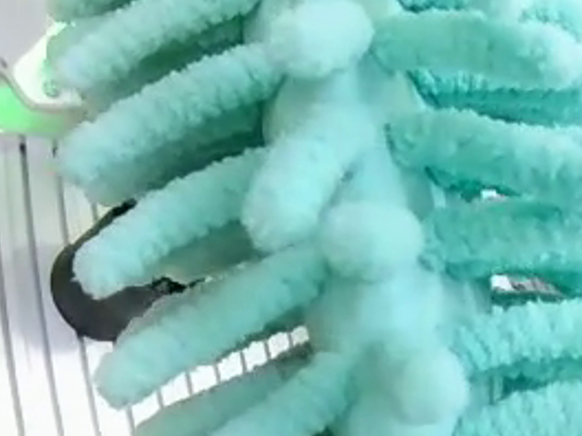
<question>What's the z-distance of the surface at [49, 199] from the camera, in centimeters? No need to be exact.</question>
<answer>Somewhere near 62 cm.</answer>
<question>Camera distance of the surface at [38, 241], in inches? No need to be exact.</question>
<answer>Close to 23 in.</answer>
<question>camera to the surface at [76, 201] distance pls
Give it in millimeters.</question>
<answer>Estimated at 634 mm.</answer>
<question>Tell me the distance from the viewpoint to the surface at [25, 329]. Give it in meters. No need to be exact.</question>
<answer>That's 0.56 m.</answer>
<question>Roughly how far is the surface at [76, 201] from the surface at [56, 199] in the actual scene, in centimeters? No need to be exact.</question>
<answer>Best guess: 2 cm.</answer>
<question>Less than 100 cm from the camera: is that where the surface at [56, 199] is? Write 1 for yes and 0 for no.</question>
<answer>1</answer>
